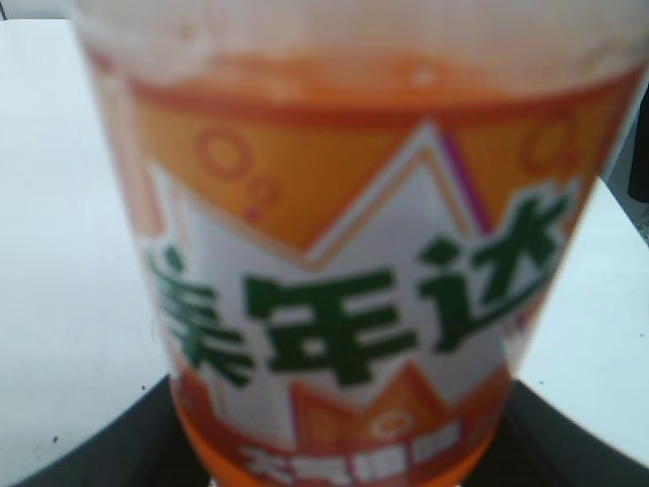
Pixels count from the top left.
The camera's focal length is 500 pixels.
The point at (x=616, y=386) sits 7.5 inches from the camera.
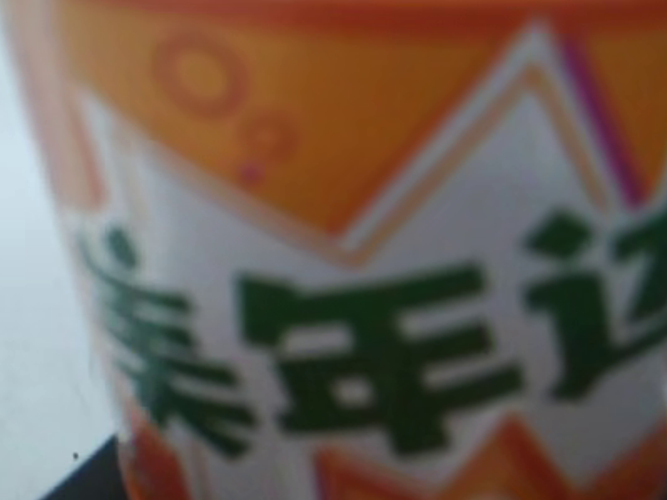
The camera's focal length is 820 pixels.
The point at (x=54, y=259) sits 9.3 inches from the camera.
